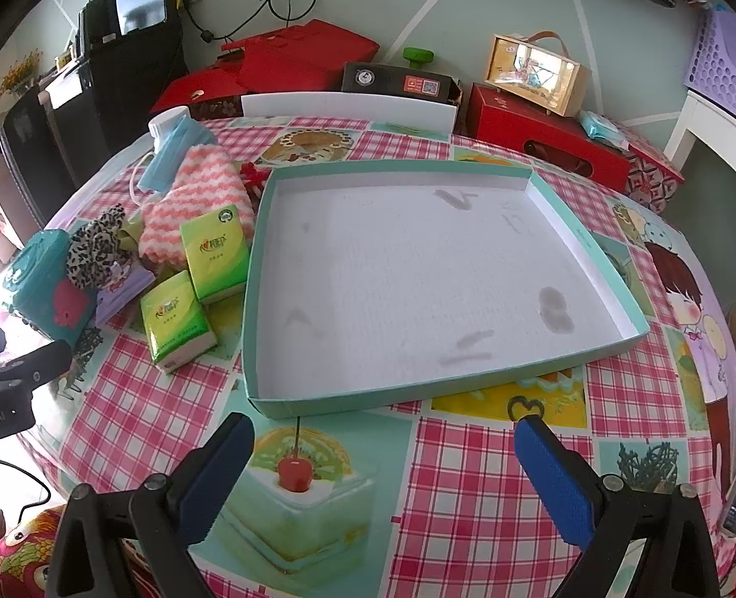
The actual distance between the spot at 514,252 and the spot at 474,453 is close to 7.2 inches.
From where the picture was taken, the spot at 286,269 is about 9.4 inches away.
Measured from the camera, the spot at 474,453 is 6.2 inches away.
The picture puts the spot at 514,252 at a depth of 10.2 inches.
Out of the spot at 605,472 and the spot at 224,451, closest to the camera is the spot at 224,451.
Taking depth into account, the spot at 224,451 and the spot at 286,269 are 6.8 inches apart.
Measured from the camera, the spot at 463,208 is 11.8 inches away.
